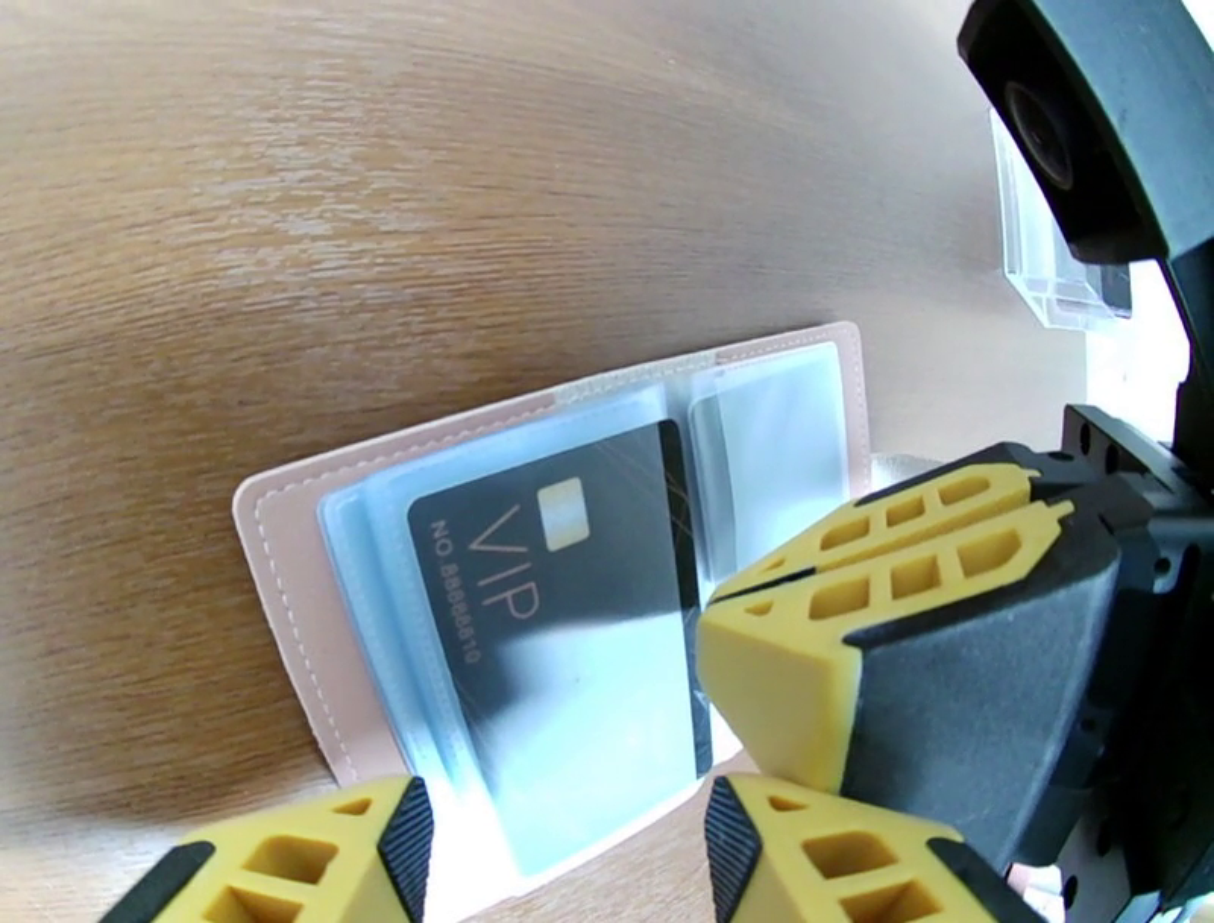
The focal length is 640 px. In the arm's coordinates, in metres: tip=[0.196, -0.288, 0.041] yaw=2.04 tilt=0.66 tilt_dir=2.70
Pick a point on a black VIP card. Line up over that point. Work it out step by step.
Black VIP card: pixel (553, 585)
Spot straight below the gripper: (507, 722)
Gap right in the picture ≈ 0.009 m
Gap up in the picture ≈ 0.027 m
Picture right, in the arm's axes = (cos(yaw), sin(yaw)) = (cos(2.04), sin(2.04)) = (-0.452, 0.892)
Picture up, in the arm's axes = (-sin(yaw), cos(yaw)) = (-0.892, -0.452)
Move = gap right · picture right + gap up · picture up = 0.009 · (-0.452, 0.892) + 0.027 · (-0.892, -0.452) = (-0.028, -0.004) m
Target = tip + move = (0.196, -0.288) + (-0.028, -0.004) = (0.168, -0.292) m
Length of the move = √((-0.028)² + (-0.004)²) = 0.028 m
Lined up before the move (within 0.02 m)? 0.028 ≥ 0.02, so no
